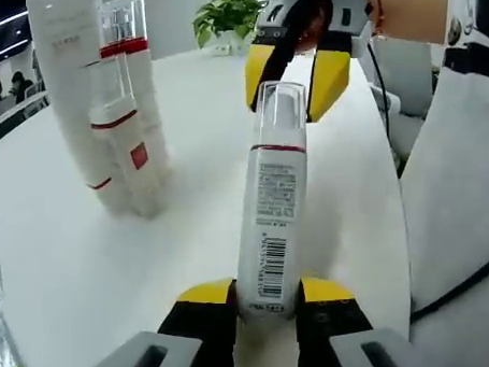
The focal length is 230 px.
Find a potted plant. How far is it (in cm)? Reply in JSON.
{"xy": [229, 16], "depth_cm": 85.1}
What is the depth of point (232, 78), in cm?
53.3
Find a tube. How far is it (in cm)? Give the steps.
Position in the image: (276, 171)
Edge pixels: (244, 199), (303, 203)
Size in the image = sqrt((303 - 244)**2 + (203 - 199)**2) = 59 px
Actual size ~ 2.7 cm
Distance from the camera = focal length * actual size / size in the image = 230 * 2.7 / 59 = 10.5 cm
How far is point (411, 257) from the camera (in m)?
0.127
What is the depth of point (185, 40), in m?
2.246
